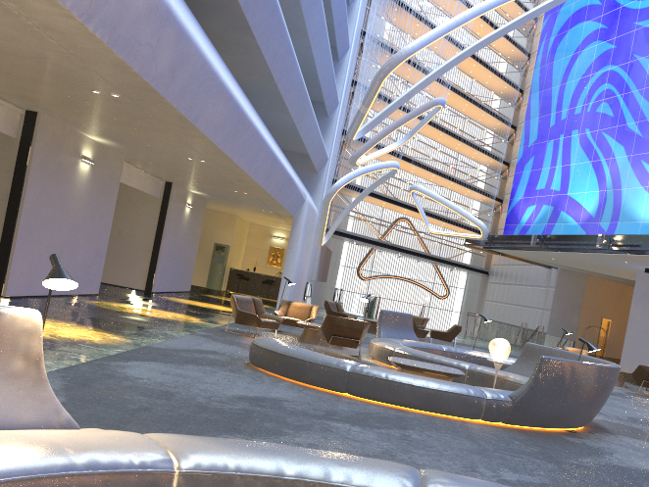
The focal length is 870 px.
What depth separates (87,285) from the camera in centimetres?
2063

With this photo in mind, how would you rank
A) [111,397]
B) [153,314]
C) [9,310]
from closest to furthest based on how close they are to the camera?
[9,310], [111,397], [153,314]

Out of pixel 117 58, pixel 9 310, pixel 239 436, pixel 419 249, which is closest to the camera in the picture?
pixel 9 310

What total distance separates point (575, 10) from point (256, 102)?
687 inches

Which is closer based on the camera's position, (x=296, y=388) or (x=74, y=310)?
(x=296, y=388)

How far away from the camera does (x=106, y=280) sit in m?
27.0

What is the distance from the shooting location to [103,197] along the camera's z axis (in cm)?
2061

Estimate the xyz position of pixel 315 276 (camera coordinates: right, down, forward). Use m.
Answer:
(-0.47, 1.73, 44.96)

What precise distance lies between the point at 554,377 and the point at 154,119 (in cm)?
764

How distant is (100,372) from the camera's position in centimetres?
933

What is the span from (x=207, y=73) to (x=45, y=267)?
22.4ft

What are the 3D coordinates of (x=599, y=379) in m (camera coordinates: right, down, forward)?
(3.69, 1.83, 11.42)

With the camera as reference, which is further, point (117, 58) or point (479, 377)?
point (479, 377)

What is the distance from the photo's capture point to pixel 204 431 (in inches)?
284

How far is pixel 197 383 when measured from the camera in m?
9.81

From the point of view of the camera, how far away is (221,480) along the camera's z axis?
451 cm

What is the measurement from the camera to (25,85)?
44.4ft

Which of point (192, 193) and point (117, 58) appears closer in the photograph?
point (117, 58)

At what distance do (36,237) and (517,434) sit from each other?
10.6 m

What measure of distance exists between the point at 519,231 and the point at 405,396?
30.3 metres

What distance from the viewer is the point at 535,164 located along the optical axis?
39.5m

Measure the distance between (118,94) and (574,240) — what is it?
2274 cm

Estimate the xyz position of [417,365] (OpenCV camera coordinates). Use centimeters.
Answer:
(142, 186, 1315)
